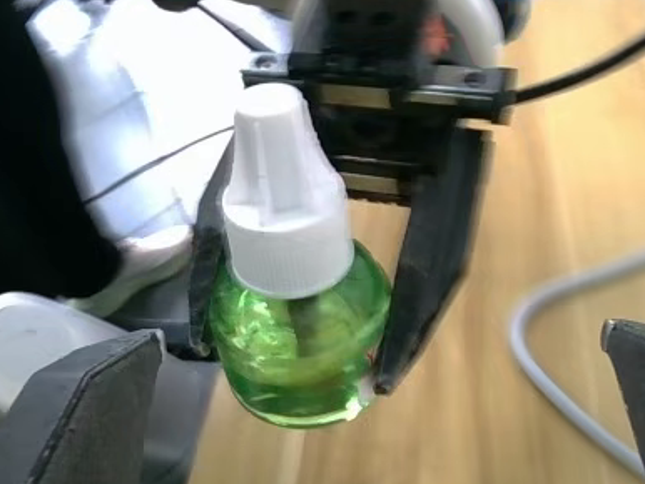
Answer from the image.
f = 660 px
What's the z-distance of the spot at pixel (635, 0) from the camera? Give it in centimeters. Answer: 52.4cm
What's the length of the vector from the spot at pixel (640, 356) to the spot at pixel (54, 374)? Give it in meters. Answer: 0.080m
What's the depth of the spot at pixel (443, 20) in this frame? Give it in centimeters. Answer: 18.8cm
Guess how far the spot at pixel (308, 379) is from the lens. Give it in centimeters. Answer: 15.0cm
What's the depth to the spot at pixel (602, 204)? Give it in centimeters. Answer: 38.3cm
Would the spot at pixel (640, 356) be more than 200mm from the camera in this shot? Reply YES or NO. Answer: NO
